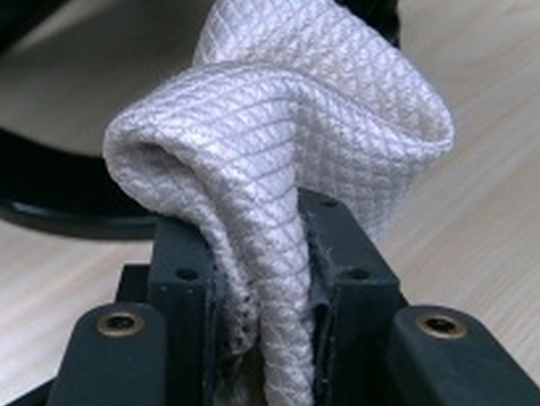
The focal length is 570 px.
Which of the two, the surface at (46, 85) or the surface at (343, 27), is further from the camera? the surface at (46, 85)
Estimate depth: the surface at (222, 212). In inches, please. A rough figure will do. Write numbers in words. three inches
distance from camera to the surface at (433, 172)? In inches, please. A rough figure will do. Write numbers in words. eleven inches
